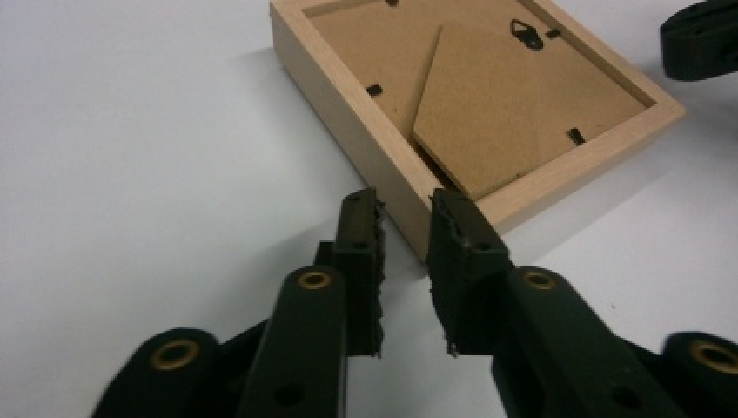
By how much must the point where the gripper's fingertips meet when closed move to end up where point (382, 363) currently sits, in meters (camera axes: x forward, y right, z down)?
(0.002, -0.006, 0.039)

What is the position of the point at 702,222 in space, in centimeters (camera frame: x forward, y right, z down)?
(15.7, 14.0, 0.5)

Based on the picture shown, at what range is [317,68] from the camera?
0.442ft

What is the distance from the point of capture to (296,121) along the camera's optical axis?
0.159m

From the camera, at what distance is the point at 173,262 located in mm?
124

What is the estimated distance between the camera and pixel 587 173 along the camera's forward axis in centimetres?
12.7

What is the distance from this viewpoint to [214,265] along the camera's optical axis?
12.5 cm

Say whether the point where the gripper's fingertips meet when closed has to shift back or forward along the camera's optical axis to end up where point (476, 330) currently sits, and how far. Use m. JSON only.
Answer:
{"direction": "back", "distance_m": 0.035}

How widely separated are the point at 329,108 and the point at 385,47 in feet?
0.110

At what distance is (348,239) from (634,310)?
116 millimetres

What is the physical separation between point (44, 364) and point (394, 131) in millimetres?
121

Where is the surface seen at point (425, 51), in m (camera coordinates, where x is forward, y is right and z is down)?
(0.149, 0.022, -0.062)

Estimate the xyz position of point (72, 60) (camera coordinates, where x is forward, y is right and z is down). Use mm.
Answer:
(162, -128, -65)

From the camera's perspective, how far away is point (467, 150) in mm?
119

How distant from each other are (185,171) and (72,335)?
2.46 inches

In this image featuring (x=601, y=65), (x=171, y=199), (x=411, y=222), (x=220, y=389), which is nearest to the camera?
(x=220, y=389)

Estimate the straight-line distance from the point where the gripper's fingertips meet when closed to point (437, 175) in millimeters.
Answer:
23

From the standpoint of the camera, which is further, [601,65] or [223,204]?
[601,65]

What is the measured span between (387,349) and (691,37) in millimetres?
166

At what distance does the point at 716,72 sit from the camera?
0.501 ft

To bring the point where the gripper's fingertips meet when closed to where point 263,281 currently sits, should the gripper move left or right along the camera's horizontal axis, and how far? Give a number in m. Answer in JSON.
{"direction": "left", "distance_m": 0.044}

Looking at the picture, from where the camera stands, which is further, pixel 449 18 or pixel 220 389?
pixel 449 18

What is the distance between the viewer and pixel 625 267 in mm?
142

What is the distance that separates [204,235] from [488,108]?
0.107 metres

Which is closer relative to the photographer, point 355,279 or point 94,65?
point 355,279

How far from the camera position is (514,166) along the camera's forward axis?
119 mm

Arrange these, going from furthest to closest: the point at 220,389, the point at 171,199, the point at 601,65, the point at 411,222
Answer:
1. the point at 601,65
2. the point at 171,199
3. the point at 411,222
4. the point at 220,389
